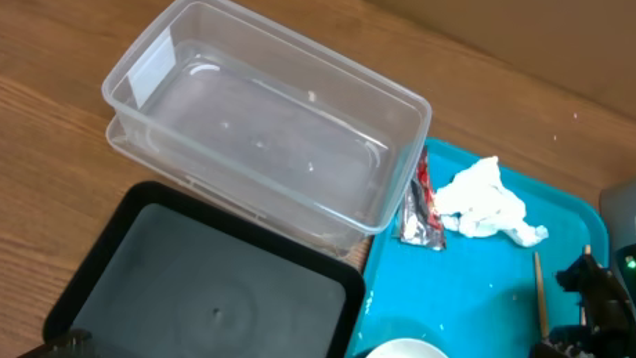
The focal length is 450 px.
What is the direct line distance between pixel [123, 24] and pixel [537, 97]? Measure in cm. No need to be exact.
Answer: 62
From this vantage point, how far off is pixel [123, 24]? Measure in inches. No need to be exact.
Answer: 24
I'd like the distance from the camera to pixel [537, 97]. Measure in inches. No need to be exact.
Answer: 28
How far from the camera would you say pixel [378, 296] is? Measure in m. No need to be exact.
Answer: 0.51
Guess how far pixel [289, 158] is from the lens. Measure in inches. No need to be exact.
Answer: 22
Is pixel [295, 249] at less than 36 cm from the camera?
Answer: No
